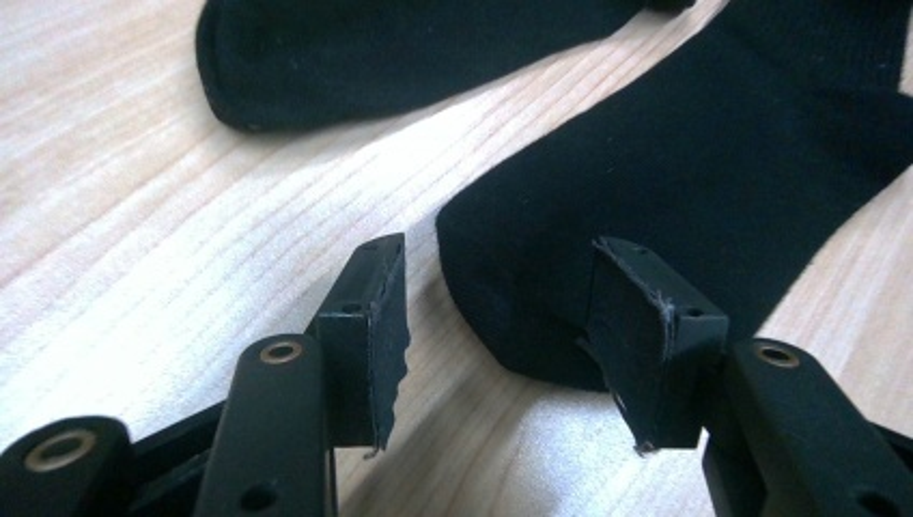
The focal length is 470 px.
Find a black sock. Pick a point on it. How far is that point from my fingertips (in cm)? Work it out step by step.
Where the fingertips would meet: pixel (499, 285), depth: about 11.2 cm
Black sock: pixel (718, 166), depth: about 14.8 cm
Forward = object depth - fingertip depth = 14.8 - 11.2 = 3.6 cm
Right of the fingertips: about 7.4 cm
Down from the fingertips: about -3.6 cm
Total distance = sqrt(forward^2 + right^2 + down^2) = sqrt(3.6^2 + 7.4^2 + (-3.6)^2) = 9.0 cm
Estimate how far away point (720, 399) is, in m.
0.069
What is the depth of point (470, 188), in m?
0.131
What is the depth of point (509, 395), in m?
0.111
